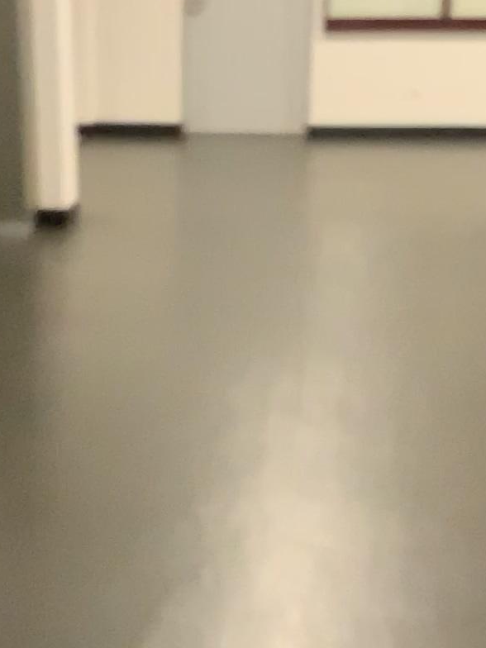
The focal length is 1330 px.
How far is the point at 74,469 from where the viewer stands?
3.77 metres

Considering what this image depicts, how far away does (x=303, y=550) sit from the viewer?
3.27 meters

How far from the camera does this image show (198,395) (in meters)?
4.41

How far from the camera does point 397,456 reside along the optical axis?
153 inches

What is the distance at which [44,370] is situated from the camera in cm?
466

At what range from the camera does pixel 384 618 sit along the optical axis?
2.93 m

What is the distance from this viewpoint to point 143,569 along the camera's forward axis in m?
3.16
